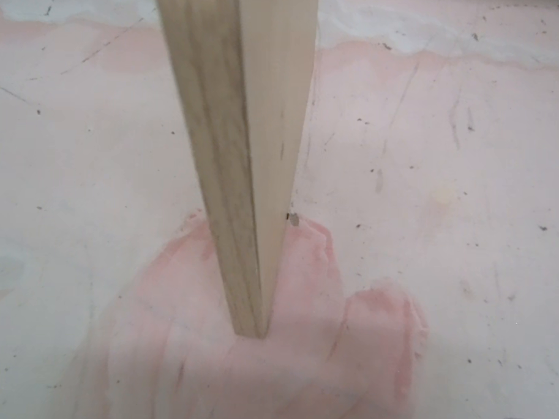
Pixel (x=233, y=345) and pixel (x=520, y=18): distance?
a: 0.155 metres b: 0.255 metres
b: 0.255 metres
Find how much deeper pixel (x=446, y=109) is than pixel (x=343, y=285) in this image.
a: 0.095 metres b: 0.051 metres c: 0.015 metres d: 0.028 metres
b: 0.051 metres
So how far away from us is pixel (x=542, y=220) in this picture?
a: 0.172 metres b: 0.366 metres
a: 0.172 metres
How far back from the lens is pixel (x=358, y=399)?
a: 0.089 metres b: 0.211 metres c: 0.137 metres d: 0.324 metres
c: 0.137 metres
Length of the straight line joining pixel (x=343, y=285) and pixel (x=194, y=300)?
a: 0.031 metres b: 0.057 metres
b: 0.057 metres
